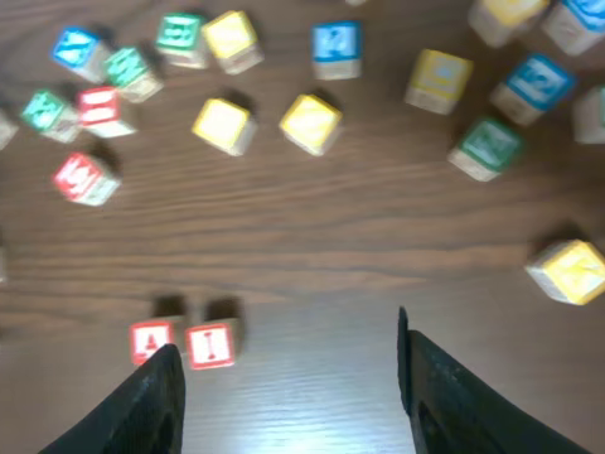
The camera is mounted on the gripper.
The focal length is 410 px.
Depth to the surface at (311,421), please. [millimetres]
308 mm.

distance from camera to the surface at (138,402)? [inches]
2.6 in.

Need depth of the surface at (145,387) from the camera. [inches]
2.8 in.

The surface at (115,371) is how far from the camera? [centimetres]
33.0 cm.

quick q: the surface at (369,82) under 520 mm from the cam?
Yes.

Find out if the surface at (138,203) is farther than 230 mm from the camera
Yes.

